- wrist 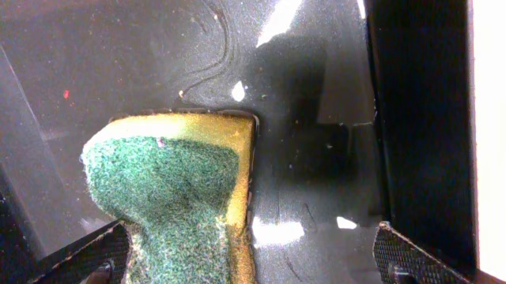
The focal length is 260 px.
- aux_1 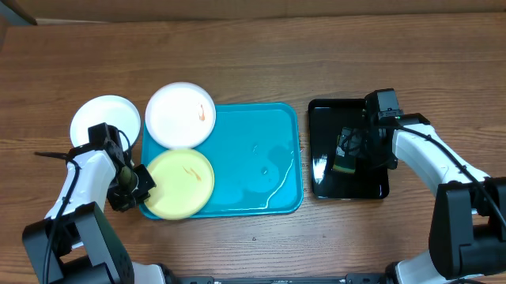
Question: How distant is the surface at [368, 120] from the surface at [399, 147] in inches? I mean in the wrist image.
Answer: about 0.6 in

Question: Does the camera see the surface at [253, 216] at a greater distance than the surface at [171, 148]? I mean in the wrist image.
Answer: yes

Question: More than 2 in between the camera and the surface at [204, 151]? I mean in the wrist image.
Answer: yes

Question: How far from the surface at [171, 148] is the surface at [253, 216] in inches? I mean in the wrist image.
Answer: about 1.9 in

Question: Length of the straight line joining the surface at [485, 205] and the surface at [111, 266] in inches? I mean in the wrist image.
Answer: about 5.6 in

